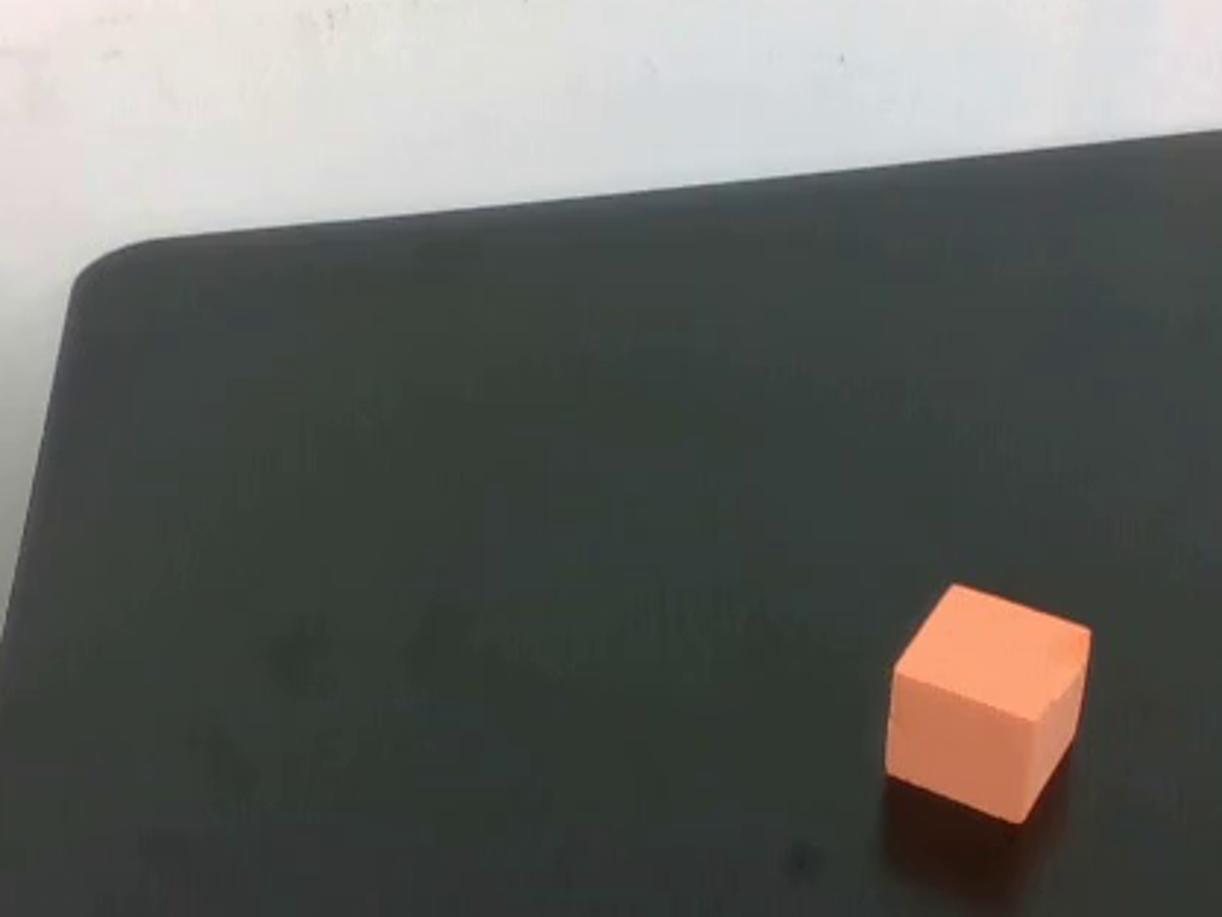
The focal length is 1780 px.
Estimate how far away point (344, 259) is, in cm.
66.8
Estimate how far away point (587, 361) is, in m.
0.607
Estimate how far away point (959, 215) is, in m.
0.670
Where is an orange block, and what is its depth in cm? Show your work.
Position in the image: (989, 704)
Edges: (949, 800), (1018, 604)
Apparent size = sqrt((1018 - 949)^2 + (800 - 604)^2) = 208 px
Actual size: about 5.2 cm
Depth = focal length * actual size / apparent size = 1780 * 5.2 / 208 = 44.5 cm
